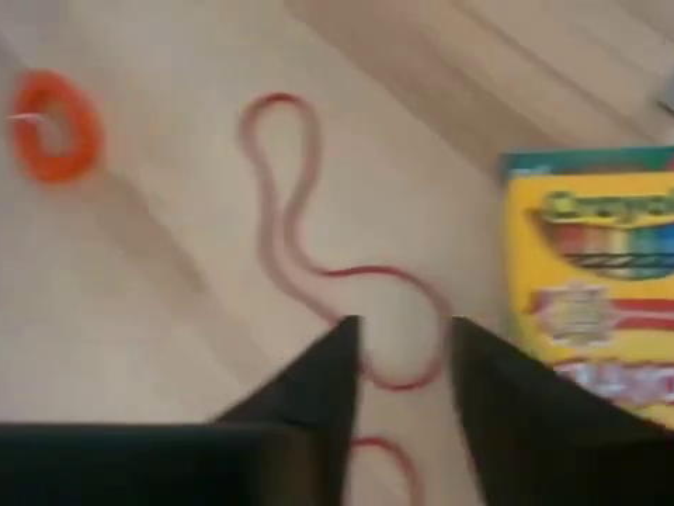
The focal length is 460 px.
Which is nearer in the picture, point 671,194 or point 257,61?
point 671,194

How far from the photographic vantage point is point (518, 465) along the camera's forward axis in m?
0.07

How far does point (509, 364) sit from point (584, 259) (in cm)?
7.4

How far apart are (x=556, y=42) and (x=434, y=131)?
6.1cm

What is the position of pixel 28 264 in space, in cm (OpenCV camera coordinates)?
(-14.1, 0.6, 21.9)

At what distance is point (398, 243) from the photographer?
17.7 centimetres

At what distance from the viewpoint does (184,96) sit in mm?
217

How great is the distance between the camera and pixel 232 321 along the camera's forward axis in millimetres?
188

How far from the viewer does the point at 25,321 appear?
213 mm

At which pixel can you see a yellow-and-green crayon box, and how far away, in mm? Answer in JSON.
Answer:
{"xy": [641, 281], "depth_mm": 127}

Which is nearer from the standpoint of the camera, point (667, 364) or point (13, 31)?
point (667, 364)

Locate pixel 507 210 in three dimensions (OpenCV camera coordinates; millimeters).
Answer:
(55, -14, 143)

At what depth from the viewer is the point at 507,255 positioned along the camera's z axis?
0.464 feet

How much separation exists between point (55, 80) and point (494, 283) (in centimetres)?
22.9

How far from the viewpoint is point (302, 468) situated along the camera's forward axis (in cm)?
5.3

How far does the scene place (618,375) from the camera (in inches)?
4.85

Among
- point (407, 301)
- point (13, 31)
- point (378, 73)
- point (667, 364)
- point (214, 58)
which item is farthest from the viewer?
point (13, 31)

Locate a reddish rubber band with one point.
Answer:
[299, 211]

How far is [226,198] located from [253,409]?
0.487 ft
